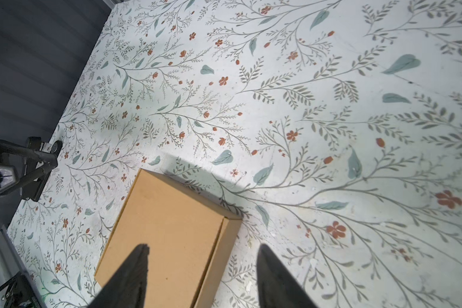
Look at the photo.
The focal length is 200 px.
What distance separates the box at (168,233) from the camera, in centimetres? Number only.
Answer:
23.9
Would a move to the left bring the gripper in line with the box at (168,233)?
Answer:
Yes
